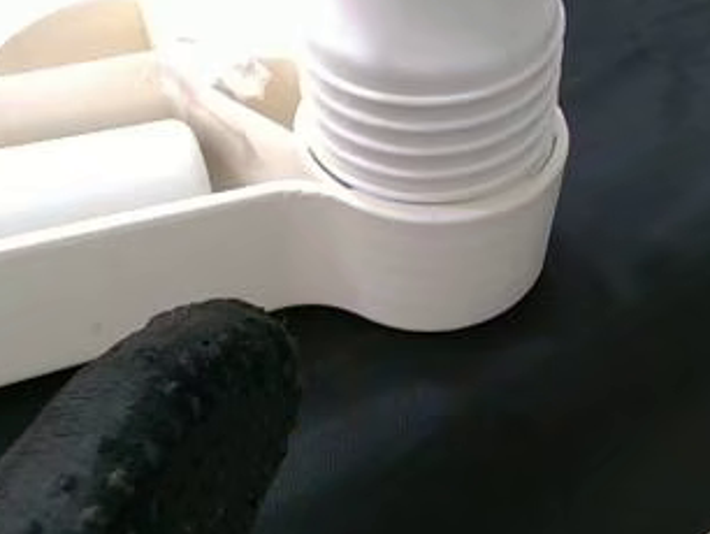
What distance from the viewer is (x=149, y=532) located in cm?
7.4

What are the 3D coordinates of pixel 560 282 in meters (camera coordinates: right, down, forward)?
(0.049, 0.003, 0.221)

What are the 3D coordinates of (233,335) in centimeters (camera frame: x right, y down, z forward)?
(-1.0, 0.6, 8.7)

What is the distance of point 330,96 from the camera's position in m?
0.183

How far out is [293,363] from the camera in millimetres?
107

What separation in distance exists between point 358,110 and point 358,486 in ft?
0.245

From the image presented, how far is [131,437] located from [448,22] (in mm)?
116

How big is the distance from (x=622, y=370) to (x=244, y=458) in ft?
0.499

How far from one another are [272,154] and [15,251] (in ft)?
0.188

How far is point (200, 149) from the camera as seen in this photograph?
0.225 metres

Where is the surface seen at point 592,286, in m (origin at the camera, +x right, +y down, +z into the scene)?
(0.057, 0.005, 0.220)

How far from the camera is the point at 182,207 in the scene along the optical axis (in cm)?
18.8

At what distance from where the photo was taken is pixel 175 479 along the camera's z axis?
77 millimetres

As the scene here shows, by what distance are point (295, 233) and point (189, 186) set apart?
0.098 ft

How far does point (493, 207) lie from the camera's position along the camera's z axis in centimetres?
19.0

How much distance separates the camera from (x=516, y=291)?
216mm

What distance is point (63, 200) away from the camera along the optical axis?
209 millimetres

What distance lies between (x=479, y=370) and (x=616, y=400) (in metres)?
0.041
